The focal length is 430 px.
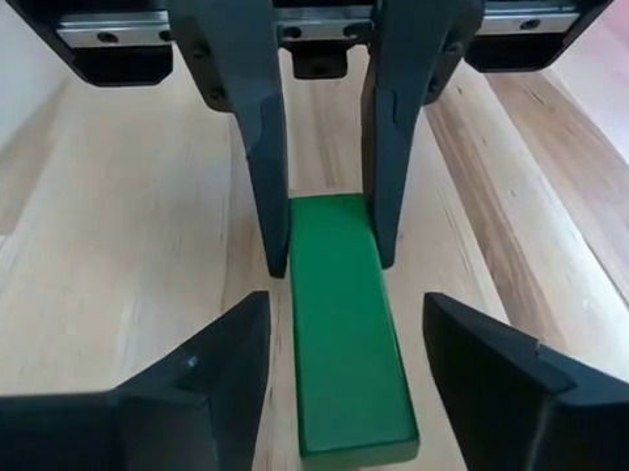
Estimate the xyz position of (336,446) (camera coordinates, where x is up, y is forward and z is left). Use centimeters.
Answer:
(-4.2, 8.4, -0.4)

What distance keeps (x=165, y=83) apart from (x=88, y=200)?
9.1cm

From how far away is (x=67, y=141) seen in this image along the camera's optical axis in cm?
20.3

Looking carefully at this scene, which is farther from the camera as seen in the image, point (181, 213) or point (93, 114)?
point (93, 114)

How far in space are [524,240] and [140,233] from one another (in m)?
0.152

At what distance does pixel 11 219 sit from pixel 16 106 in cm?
8.4

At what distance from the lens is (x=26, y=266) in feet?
0.513

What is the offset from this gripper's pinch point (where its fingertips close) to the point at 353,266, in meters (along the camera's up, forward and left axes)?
(0.010, 0.004, 0.001)

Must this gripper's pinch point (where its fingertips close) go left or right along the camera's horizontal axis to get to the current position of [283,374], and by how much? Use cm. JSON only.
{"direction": "left", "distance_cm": 2.1}

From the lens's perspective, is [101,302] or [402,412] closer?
[402,412]

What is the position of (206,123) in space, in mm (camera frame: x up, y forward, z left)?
(56, 213, 54)

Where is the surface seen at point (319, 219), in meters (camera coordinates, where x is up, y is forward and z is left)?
(0.005, 0.124, -0.001)

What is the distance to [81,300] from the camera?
0.485 ft

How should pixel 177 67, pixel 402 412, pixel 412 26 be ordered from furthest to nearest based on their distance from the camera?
pixel 177 67, pixel 412 26, pixel 402 412

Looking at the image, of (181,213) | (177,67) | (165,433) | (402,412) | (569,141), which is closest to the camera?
(165,433)

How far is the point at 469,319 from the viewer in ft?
0.289

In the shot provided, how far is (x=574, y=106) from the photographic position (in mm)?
229

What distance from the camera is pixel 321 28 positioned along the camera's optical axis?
0.440 ft

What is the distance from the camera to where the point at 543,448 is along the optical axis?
62 mm

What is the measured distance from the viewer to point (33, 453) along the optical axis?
3.7 centimetres

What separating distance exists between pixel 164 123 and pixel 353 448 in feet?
0.594

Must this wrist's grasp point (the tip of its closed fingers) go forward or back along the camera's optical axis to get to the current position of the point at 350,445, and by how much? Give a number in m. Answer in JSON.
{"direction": "back", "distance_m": 0.025}

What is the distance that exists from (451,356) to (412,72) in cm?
7.8

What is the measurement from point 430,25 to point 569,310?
0.107 metres

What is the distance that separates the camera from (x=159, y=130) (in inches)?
8.23

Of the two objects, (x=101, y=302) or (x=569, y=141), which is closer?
(x=101, y=302)

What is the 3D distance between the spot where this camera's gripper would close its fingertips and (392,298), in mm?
44
